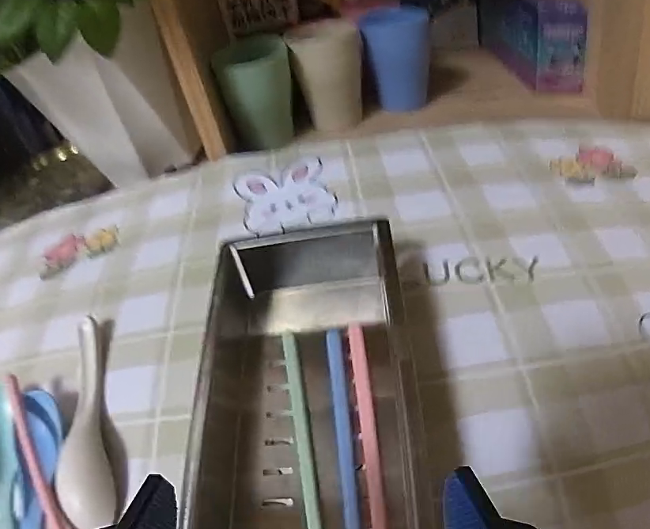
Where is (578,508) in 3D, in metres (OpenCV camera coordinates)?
(0.114, 0.100, 0.175)

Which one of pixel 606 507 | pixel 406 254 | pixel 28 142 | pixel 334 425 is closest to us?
pixel 606 507

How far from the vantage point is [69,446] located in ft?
0.720

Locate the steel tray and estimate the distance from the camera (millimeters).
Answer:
[199,472], 178 millimeters

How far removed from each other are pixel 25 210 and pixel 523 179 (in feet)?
1.800

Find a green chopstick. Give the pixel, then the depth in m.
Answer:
(310,472), 0.207 m

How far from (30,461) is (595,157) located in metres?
0.463

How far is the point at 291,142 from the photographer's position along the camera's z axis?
491 millimetres

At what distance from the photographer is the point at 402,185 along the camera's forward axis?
0.365 m

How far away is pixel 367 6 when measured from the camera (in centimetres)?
50.5

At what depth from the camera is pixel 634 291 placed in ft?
0.850

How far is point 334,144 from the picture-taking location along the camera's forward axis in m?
0.427

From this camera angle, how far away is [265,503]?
0.202 metres

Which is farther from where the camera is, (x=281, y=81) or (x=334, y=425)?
(x=281, y=81)

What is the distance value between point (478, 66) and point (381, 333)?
0.477 m

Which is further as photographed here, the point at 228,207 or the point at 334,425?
the point at 228,207

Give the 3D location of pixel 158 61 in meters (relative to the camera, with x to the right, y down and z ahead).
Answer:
(-0.146, -0.192, 0.404)

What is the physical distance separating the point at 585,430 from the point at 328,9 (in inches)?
20.62

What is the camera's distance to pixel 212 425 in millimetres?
201
